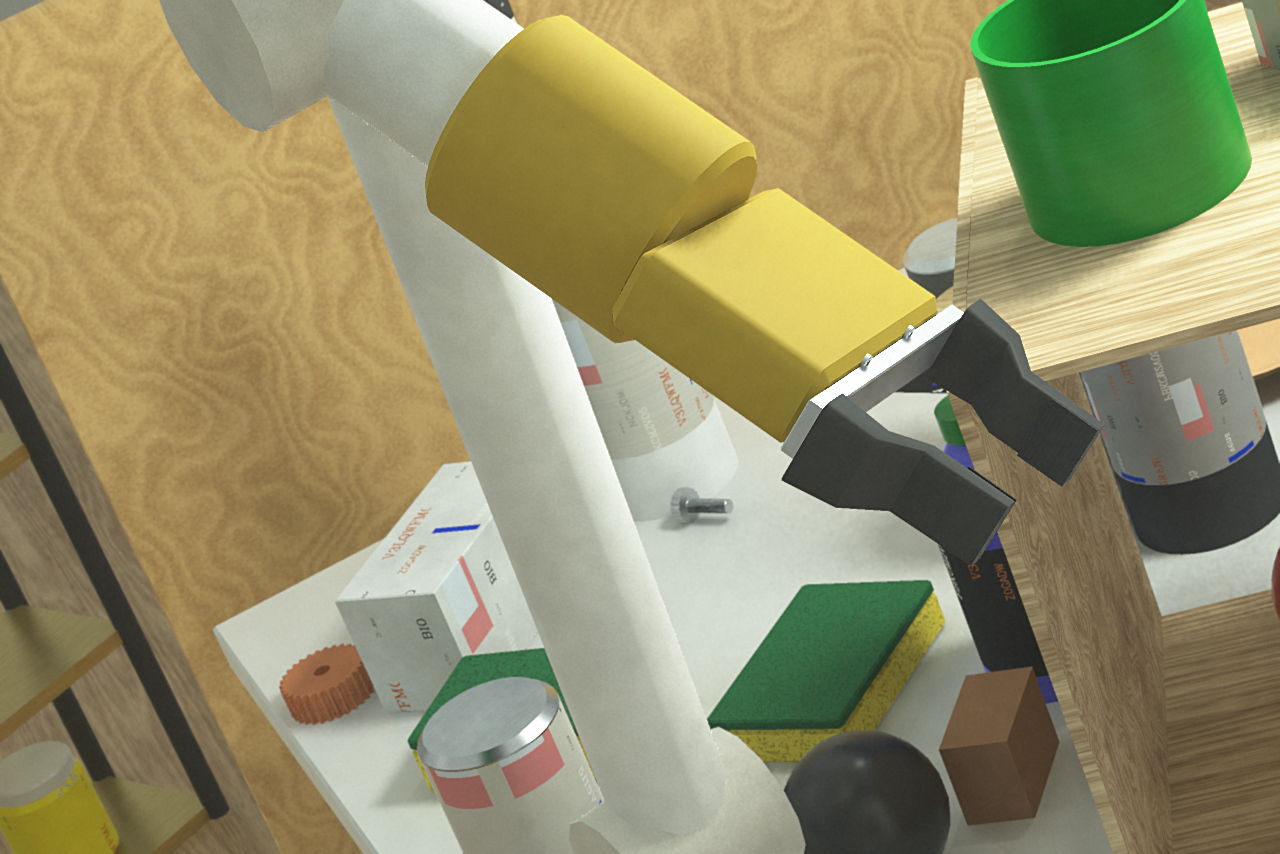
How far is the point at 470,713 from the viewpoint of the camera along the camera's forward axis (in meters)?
1.533

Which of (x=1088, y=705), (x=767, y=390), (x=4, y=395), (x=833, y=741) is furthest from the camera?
(x=4, y=395)

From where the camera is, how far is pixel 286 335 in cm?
210.4

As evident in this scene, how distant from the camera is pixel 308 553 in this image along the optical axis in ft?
7.062

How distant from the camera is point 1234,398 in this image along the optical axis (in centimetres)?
164.8

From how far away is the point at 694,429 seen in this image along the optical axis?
6.198ft

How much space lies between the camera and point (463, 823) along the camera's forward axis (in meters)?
1.521

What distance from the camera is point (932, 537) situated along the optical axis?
95.9cm

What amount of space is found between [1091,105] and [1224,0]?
107.24 inches

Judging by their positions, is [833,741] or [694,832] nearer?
[694,832]

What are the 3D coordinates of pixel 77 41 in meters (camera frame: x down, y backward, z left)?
(-0.220, -2.004, 0.320)

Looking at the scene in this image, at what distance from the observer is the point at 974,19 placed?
2207mm

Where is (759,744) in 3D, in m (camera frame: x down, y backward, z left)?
(0.148, -1.642, -0.056)

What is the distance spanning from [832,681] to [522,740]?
19.8 cm

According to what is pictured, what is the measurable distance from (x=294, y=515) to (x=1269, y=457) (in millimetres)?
693

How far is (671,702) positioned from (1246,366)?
43.6 cm

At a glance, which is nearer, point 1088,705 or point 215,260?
point 1088,705
